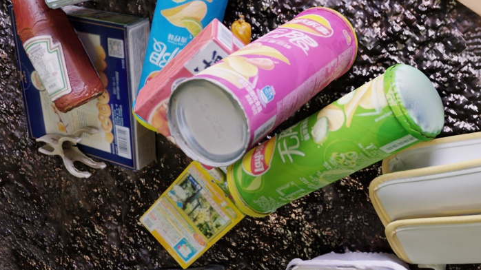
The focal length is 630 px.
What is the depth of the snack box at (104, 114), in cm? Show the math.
Opposite edges: (94, 9), (94, 158)
Physical span across the line of sight ≈ 18.1 cm
Span in the image = 158 − 9 = 149 px
Depth = focal length × physical span / span in the image = 630 × 18.1 / 149 = 76.5 cm
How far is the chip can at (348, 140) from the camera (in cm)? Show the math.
Opposite edges: (227, 186), (436, 90)
Physical span across the line of sight ≈ 21.8 cm
Span in the image = √((436 − 227)² + (186 − 90)²) = 230 px
Depth = focal length × physical span / span in the image = 630 × 21.8 / 230 = 59.7 cm
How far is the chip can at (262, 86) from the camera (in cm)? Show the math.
Opposite edges: (174, 142), (356, 35)
Physical span across the line of sight ≈ 17.4 cm
Span in the image = √((356 − 174)² + (142 − 35)²) = 211 px
Depth = focal length × physical span / span in the image = 630 × 17.4 / 211 = 52.0 cm
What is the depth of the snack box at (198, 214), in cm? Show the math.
Opposite edges: (155, 238), (224, 175)
Physical span across the line of sight ≈ 11.2 cm
Span in the image = √((224 − 155)² + (238 − 175)²) = 93 px
Depth = focal length × physical span / span in the image = 630 × 11.2 / 93 = 75.9 cm
